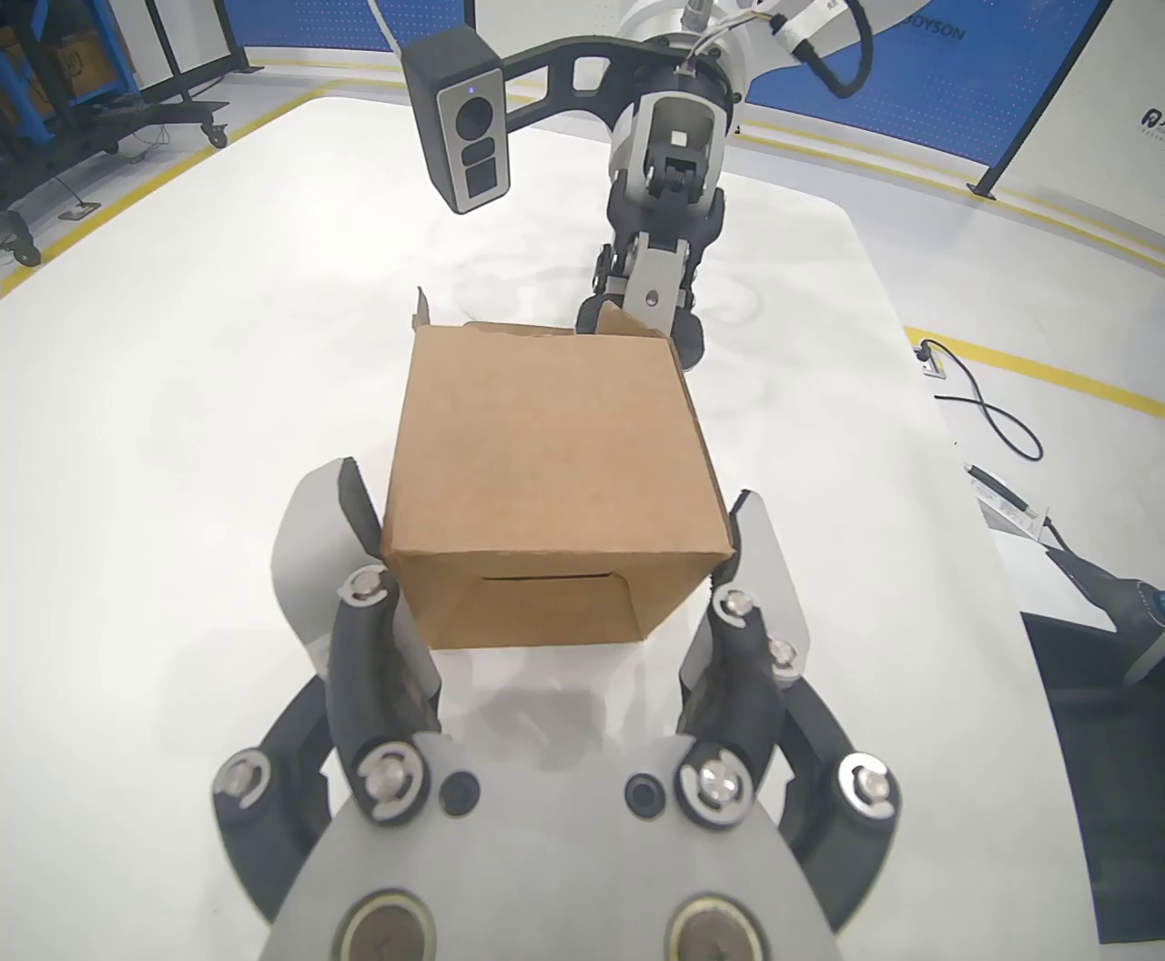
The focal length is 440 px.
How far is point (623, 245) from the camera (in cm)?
18.4
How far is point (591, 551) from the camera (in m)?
0.095
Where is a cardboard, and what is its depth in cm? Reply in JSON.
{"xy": [556, 505], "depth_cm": 10.0}
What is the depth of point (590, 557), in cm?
9.6
